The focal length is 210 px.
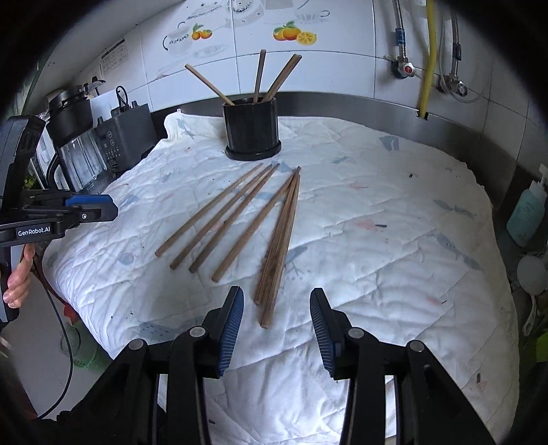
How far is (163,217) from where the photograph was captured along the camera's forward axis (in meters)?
0.26

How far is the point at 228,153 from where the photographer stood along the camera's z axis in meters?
0.38

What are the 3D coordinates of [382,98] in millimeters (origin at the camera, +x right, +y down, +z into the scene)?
(245, -316, 358)

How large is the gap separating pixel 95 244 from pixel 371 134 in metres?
0.56

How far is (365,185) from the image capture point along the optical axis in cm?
29.0

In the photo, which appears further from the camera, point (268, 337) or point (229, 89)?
point (229, 89)

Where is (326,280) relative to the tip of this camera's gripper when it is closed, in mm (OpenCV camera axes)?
(44, 2, 48)

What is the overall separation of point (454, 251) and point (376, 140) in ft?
0.97

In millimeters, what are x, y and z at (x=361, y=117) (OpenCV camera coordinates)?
(193, -265, 387)

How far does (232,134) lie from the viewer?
353mm

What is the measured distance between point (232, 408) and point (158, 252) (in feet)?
0.58

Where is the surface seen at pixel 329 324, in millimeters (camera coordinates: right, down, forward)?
(23, 37, 82)

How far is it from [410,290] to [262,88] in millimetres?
513

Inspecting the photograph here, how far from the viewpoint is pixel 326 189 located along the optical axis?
285 mm

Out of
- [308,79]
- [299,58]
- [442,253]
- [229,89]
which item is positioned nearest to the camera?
[442,253]

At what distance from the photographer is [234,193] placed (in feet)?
0.95

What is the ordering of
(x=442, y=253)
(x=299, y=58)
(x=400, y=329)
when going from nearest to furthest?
1. (x=400, y=329)
2. (x=442, y=253)
3. (x=299, y=58)

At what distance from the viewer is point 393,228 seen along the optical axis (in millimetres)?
219

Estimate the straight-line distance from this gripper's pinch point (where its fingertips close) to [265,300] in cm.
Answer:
4.3

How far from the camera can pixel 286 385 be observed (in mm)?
118

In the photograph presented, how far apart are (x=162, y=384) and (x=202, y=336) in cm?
10.5

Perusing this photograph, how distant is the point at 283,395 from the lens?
4.48 inches

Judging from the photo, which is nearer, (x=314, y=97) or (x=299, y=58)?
(x=299, y=58)

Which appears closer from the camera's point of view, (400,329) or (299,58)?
(400,329)

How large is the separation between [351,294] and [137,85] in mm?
812

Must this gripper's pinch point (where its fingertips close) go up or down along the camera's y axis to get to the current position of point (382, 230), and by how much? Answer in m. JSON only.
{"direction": "up", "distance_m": 0.043}

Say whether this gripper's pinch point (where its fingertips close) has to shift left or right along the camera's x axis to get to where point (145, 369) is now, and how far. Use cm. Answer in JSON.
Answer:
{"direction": "left", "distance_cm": 4.8}
